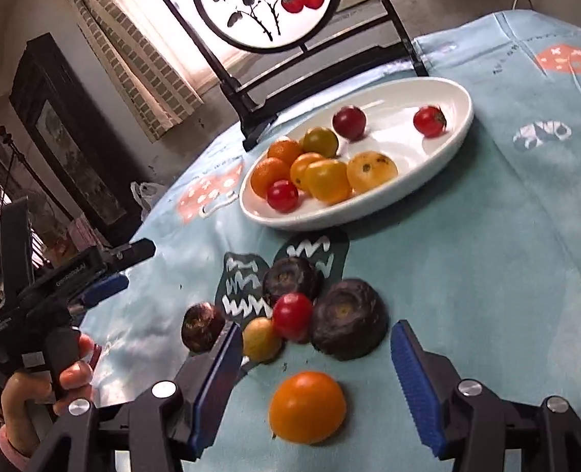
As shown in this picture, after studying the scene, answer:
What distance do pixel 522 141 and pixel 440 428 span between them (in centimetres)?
21.2

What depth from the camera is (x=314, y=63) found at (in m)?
1.069

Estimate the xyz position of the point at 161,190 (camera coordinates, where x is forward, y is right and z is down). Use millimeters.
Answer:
(1303, -572, -202)

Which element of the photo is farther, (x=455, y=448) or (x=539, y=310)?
(x=539, y=310)

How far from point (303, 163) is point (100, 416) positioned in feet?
0.838

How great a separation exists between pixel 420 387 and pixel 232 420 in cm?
14.2

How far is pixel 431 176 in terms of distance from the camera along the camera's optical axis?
0.206 m

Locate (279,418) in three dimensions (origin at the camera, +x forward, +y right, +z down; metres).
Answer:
(0.131, -0.007, 0.085)

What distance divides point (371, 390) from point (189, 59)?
1.455m

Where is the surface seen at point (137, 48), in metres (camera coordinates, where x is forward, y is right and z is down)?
(1.056, -0.668, -0.797)

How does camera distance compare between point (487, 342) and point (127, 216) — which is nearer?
point (487, 342)

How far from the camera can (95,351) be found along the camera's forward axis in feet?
1.202

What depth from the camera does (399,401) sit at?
0.128 metres

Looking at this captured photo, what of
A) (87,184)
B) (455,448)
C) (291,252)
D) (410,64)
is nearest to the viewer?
(455,448)

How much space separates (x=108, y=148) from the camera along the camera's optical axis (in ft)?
4.915

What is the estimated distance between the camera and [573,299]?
0.101 metres

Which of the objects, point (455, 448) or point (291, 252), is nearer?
point (455, 448)

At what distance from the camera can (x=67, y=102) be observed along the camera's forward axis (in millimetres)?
1273

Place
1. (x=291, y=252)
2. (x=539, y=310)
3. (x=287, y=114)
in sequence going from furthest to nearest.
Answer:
(x=287, y=114)
(x=291, y=252)
(x=539, y=310)

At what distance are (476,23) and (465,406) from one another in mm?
722

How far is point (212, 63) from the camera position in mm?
546

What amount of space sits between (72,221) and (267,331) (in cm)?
225.7

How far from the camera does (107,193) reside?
5.206 feet
